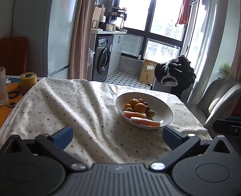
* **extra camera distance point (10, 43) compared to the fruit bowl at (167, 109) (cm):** 31
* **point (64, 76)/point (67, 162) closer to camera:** point (67, 162)
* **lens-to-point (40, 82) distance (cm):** 53
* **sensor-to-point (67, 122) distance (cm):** 37
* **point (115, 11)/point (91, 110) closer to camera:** point (91, 110)
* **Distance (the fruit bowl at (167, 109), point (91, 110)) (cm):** 28
